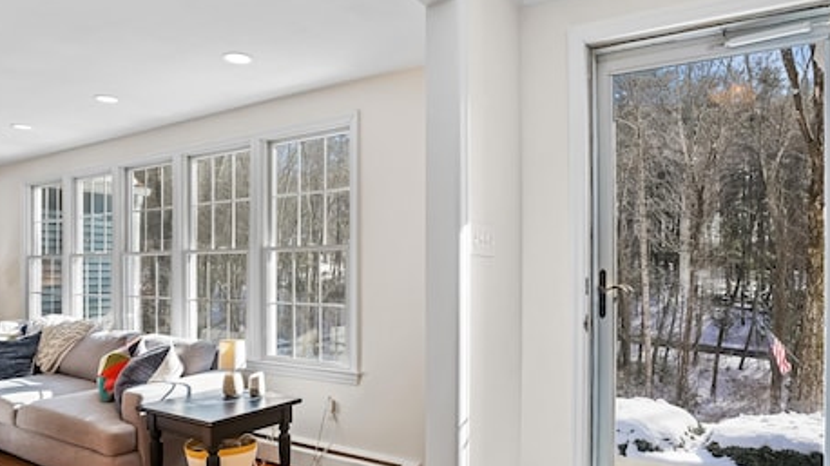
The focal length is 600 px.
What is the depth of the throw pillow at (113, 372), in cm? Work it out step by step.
Opposite edges: (123, 349), (102, 401)
True span ≈ 34.4 cm
Apparent span = √((123 − 102)² + (401 − 349)²) = 56 px
Depth = focal length × true span / apparent span = 600 × 34.4 / 56 = 368.6 cm
